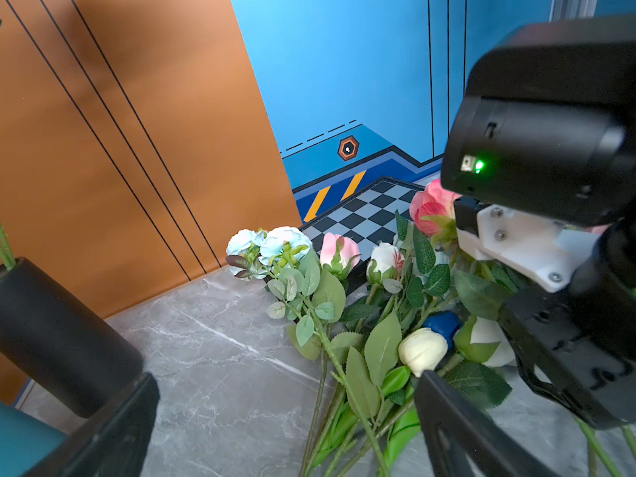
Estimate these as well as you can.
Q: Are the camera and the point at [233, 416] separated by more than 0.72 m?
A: no
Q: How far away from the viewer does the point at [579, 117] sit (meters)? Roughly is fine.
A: 0.10
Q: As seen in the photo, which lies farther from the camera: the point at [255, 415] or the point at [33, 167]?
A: point at [33, 167]
